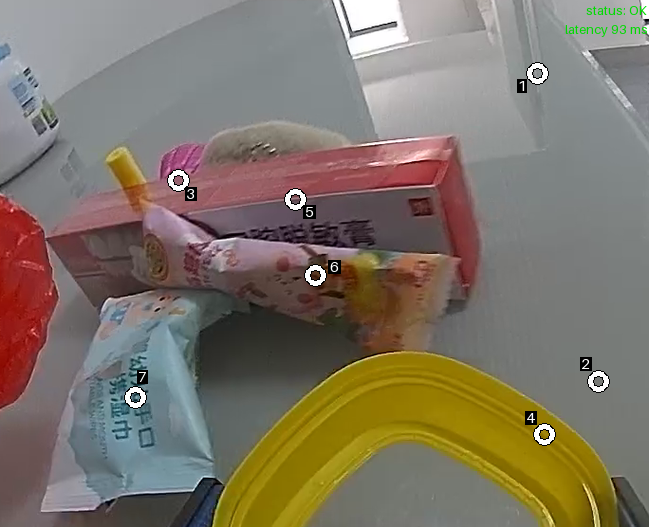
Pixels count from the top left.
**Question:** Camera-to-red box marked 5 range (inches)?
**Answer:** 8.1 inches

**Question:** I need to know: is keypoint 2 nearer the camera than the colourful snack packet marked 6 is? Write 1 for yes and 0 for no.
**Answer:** 1

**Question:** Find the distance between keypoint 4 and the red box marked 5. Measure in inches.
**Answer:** 5.0 inches

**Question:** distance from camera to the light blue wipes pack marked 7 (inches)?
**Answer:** 7.4 inches

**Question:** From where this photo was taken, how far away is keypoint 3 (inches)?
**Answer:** 10.2 inches

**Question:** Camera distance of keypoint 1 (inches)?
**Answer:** 14.1 inches

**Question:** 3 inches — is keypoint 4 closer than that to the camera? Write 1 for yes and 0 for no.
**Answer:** 0

